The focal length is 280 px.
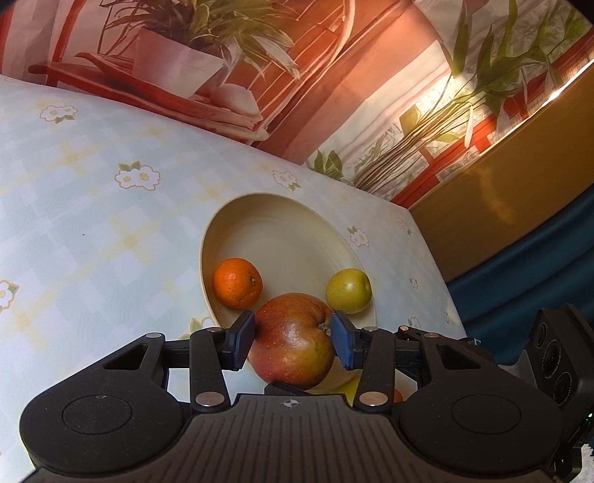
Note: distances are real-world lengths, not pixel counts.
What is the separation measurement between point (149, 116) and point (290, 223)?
218 millimetres

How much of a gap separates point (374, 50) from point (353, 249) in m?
0.326

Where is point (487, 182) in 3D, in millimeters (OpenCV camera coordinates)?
(553, -191, 626)

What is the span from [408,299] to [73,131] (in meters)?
0.495

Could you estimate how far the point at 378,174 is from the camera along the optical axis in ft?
2.061

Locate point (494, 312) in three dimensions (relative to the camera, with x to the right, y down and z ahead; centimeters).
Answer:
(62.3, 19.1, 67.1)

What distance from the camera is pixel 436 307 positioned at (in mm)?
457

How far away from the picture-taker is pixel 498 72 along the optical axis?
37.0 cm

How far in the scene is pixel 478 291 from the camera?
74.4cm

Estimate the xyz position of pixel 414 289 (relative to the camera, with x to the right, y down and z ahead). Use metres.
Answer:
(0.208, 0.067, 0.434)

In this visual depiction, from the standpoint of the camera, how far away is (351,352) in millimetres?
105

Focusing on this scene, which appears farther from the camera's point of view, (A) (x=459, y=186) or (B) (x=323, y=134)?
(A) (x=459, y=186)

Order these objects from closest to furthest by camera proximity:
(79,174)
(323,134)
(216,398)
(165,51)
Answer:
1. (216,398)
2. (79,174)
3. (165,51)
4. (323,134)

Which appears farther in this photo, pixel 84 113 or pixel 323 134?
pixel 323 134

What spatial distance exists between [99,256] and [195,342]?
13.8cm

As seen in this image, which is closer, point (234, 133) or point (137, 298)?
point (137, 298)

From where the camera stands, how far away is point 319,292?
285 mm

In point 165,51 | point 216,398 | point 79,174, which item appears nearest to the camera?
point 216,398

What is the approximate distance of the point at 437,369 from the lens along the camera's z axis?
0.068 m

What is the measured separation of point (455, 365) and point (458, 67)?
1.832 feet

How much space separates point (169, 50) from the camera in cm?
29.0

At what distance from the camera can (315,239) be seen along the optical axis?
31.8 centimetres

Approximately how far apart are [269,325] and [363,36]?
425 mm
